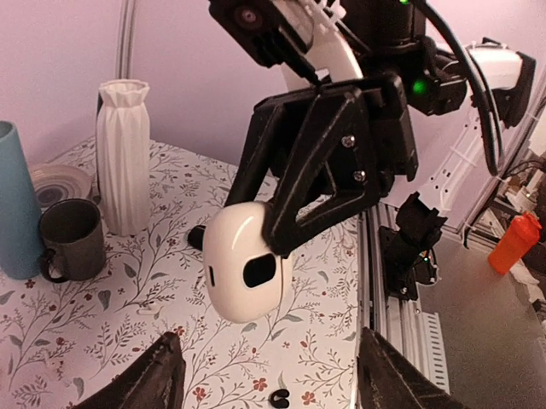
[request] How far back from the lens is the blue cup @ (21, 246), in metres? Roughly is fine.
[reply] Approximately 0.28 metres
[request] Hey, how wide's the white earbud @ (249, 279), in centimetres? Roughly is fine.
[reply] Approximately 3 centimetres
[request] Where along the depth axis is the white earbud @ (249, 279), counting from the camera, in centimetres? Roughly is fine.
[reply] Approximately 11 centimetres
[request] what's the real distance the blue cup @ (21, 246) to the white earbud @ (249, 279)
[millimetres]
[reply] Approximately 363 millimetres
